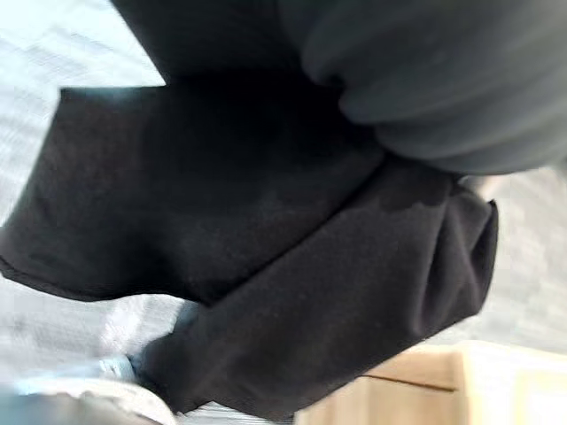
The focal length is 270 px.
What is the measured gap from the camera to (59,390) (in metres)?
0.127

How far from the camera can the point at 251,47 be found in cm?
8.6

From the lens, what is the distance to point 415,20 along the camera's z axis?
1.83 inches

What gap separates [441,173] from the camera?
0.077 metres

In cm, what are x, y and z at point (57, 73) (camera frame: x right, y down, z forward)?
(-57.6, -36.4, 65.6)

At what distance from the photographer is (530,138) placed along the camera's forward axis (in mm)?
60

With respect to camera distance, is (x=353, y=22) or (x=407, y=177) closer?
(x=353, y=22)

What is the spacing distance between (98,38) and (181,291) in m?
0.937

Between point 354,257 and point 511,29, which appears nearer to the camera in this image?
point 511,29

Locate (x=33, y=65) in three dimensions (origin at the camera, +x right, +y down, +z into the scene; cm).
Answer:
(-62.0, -37.3, 63.5)

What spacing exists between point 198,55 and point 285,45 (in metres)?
0.030

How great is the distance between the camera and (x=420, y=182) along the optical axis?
0.077m

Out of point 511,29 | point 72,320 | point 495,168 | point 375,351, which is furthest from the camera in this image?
point 72,320

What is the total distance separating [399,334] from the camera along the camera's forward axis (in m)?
0.090

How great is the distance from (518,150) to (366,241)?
0.042m

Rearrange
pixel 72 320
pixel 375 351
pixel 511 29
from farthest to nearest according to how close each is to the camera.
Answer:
pixel 72 320, pixel 375 351, pixel 511 29

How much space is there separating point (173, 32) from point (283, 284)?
3.43 inches

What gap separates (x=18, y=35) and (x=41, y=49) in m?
0.060

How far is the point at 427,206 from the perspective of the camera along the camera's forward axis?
0.251ft

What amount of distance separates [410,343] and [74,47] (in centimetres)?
98.2

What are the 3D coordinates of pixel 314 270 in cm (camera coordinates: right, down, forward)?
(0.7, 1.5, 8.1)

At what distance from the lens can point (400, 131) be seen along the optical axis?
0.221ft

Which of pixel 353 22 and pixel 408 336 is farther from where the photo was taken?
pixel 408 336
